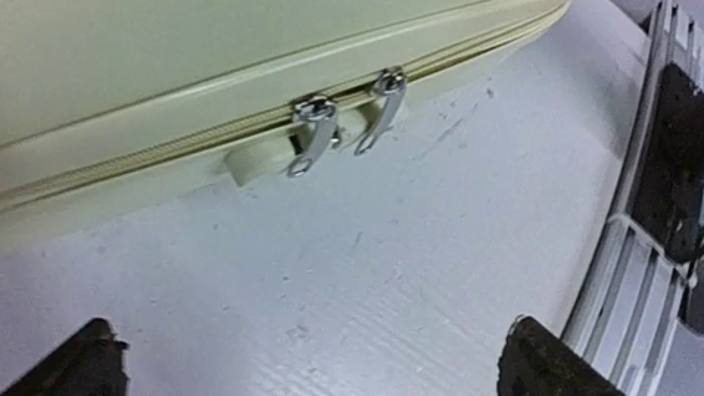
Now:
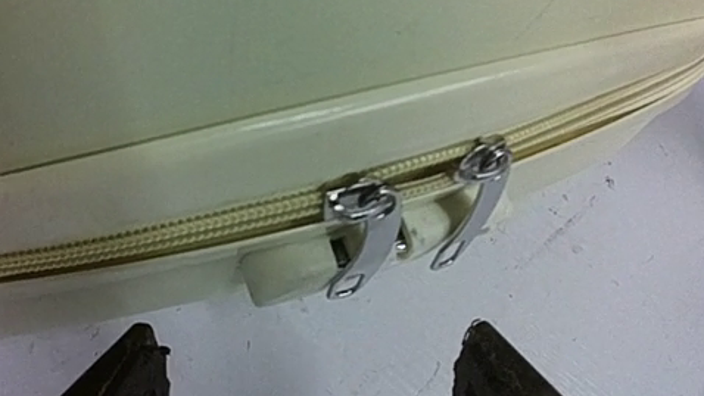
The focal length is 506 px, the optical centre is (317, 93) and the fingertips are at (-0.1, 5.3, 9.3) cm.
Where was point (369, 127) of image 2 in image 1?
[314, 68]
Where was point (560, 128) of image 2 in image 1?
[442, 60]
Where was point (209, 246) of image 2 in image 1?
[206, 149]
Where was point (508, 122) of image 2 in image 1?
[405, 58]
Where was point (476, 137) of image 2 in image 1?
[384, 68]
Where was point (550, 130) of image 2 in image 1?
[434, 61]
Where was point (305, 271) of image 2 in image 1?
[273, 159]
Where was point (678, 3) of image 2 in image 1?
out of view
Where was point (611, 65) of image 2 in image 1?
[477, 20]
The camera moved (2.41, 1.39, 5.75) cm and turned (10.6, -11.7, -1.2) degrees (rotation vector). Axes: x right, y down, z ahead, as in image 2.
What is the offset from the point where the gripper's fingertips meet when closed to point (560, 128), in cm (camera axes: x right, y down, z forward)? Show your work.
Match in image 1: (442, 60)
Lens distortion: too large to triangulate
Depth ≈ 12.1 cm
Right of the camera ≈ 6.3 cm
Down from the camera ≈ 0.9 cm
Offset = (right, down, depth) - fingertips = (6.3, 0.9, 12.1) - (-0.1, 5.3, 9.3) = (6.4, -4.4, 2.8) cm
Is that point where the fingertips would close? no
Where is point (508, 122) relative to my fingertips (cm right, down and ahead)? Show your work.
Match in image 1: (405, 58)
Lens distortion: small
Without the rotation = (405, 58) rotated by (-10.6, 11.7, 1.2) degrees = (518, 156)
Disparity in y = 156 - 122 = 34 px
Pixels from centre = 156 - 93 = 63 px
Depth = (focal length * move down - pixels from centre * move ahead) / disparity = (506 * 1.39 - 63 * 5.75) / 34 = (703.34 - 362.25) / 34 = 341.09 / 34 = 10.0 cm
Right of the camera ≈ 4.0 cm
Down from the camera ≈ 0.6 cm
Offset = (right, down, depth) - fingertips = (4.0, 0.6, 10.0) - (-0.1, 5.3, 9.3) = (4.1, -4.7, 0.7) cm
Is that point where the fingertips would close? no
